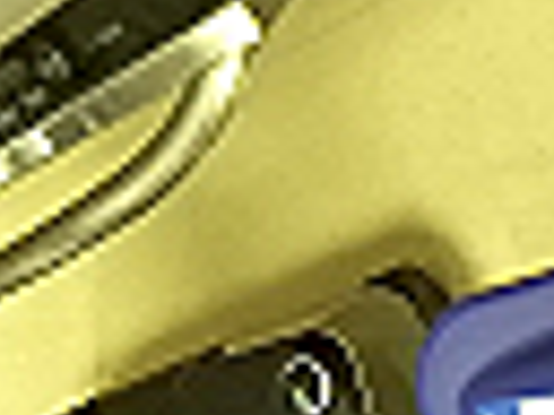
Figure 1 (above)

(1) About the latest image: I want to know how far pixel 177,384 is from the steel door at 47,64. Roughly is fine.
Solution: roughly 580 mm
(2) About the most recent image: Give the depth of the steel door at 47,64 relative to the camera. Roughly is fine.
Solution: Somewhere near 297 mm.
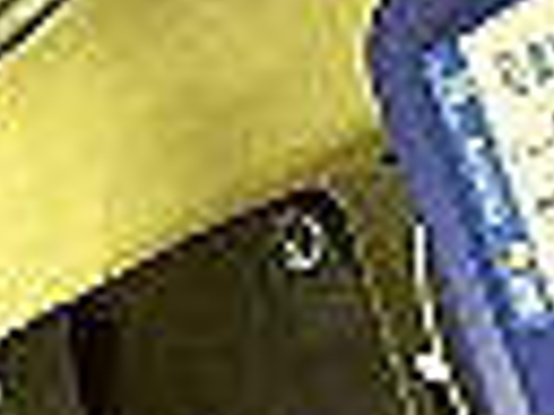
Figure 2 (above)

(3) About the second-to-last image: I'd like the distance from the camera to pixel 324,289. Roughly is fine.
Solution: Looks like 1018 mm.
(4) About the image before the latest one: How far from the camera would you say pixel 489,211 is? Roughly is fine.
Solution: Pixel 489,211 sits about 891 mm away.
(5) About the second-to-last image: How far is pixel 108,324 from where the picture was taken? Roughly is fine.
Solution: It's roughly 1258 mm from the lens.
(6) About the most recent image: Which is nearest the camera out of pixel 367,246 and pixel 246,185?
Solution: Should be pixel 367,246.
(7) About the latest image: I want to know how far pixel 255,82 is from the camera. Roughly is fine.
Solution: 1089 mm or so.
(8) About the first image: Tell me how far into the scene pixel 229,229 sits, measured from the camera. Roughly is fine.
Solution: Looks like 1113 mm.
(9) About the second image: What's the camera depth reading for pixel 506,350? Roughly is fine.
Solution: Close to 254 mm.
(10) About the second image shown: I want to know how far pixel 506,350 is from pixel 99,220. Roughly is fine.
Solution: That's roughly 1102 mm.
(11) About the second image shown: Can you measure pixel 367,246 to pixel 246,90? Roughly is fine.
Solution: About 466 mm, straight-line.
